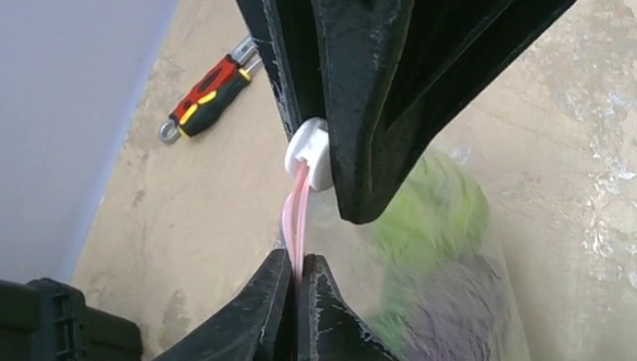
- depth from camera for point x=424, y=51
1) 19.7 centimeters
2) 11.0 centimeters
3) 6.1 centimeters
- 2
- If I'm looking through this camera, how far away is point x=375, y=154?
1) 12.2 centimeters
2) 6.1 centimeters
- 1
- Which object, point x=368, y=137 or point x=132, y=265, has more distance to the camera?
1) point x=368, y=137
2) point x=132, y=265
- 2
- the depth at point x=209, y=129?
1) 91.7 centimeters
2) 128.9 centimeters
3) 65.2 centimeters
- 3
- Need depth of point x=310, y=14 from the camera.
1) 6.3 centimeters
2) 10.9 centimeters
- 2
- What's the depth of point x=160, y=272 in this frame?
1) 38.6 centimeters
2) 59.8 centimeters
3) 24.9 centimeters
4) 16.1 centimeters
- 2
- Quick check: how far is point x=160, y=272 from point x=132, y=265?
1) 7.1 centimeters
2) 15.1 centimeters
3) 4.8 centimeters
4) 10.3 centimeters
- 3
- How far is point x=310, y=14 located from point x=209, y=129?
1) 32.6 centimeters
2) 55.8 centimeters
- 2
